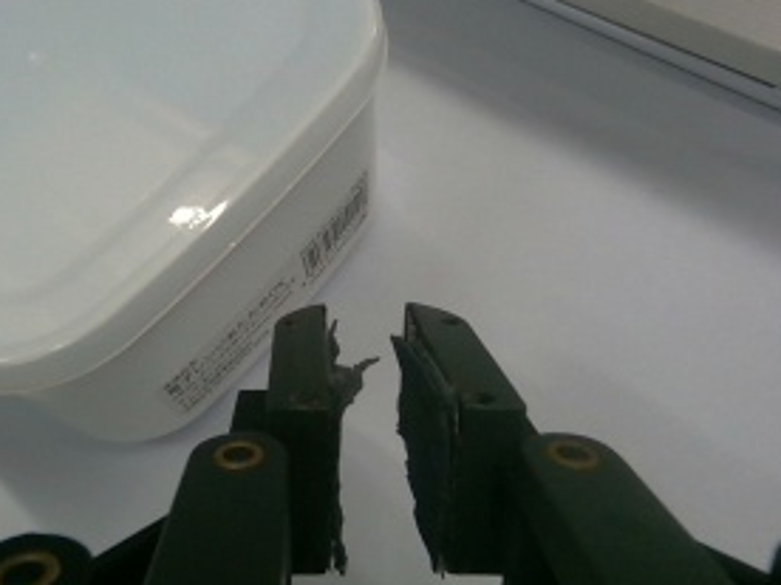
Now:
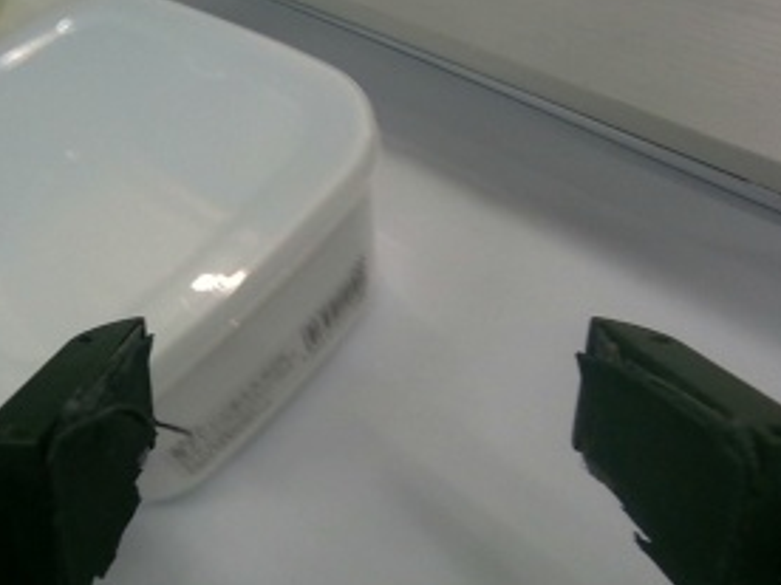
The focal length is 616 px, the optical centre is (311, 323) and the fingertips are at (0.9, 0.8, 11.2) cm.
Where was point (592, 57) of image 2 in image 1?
out of view
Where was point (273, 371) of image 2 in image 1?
[271, 298]
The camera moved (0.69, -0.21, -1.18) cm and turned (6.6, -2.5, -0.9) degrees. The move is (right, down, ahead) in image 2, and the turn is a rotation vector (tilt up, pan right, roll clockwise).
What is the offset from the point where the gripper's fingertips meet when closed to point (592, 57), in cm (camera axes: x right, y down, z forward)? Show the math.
Match in image 1: out of view, so can't triangulate
Depth by eye ≈ 20.6 cm
Right of the camera = (x − centre x) × depth / focal length = (592 − 311) × 20.6 / 616 = 9.4 cm
Down from the camera = (y − centre y) × depth / focal length = (57 − 323) × 20.6 / 616 = -8.9 cm
From the fingertips = (right, down, depth) − fingertips = (9.4, -8.9, 20.6) − (0.9, 0.8, 11.2) = (8.5, -9.7, 9.4) cm
Would closing now pinch that exact spot? no
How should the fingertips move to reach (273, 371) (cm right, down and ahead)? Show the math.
Match in image 1: (271, 298)
Lens distortion: small
Without the rotation = (271, 298) rotated by (-6.6, 2.5, 0.9) degrees = (298, 369)
Parallax in x = 298 − 273 = 25 px
Pixels from centre = 298 − 311 = -13 px
Depth = (focal length × move right − pixels from centre × move ahead) / parallax = (616 × 0.69 − (-13) × (-1.18)) / 25 = (425.04 − 15.34) / 25 = 409.7 / 25 = 16.4 cm
Right of the camera = (x − centre x) × depth / focal length = (273 − 311) × 16.4 / 616 = -1.0 cm
Down from the camera = (y − centre y) × depth / focal length = (371 − 323) × 16.4 / 616 = 1.3 cm
From the fingertips = (right, down, depth) − fingertips = (-1.0, 1.3, 16.4) − (0.9, 0.8, 11.2) = (-1.9, 0.5, 5.2) cm
Would closing now pinch that exact spot? no
